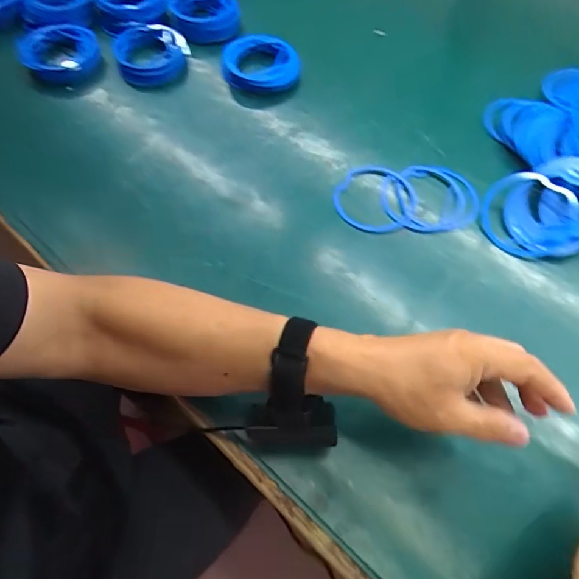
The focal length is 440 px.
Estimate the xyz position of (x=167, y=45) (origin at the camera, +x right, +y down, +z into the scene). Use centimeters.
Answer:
(-17.2, -34.3, 62.2)

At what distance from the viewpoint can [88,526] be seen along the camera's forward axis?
18.01 inches

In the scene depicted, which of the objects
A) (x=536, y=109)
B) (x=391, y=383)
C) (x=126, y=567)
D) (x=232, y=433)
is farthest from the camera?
(x=536, y=109)

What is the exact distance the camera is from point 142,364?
1.095ft

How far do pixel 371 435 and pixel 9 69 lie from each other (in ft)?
2.241

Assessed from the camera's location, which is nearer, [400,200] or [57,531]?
[57,531]

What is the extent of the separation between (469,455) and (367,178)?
0.324m

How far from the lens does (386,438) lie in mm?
402

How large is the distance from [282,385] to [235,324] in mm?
56

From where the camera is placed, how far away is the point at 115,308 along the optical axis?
323mm

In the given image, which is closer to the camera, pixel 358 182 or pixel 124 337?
pixel 124 337

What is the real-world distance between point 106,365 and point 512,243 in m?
0.440

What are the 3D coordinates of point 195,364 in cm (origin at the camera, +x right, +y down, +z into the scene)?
(-7.1, 5.6, 33.0)

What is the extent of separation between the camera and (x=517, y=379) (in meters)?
0.300

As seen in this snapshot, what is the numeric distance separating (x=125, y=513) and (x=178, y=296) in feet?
1.045

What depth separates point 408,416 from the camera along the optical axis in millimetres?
302

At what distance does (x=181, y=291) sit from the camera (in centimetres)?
34.9

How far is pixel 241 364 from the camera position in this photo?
0.324m

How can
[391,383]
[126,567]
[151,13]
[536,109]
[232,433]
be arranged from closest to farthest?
[391,383]
[232,433]
[126,567]
[536,109]
[151,13]

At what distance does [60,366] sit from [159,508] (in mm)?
298

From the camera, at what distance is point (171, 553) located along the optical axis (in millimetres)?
523

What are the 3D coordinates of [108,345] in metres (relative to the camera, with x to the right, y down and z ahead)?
(-0.136, 0.042, 0.330)

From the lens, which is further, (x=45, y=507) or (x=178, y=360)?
(x=45, y=507)
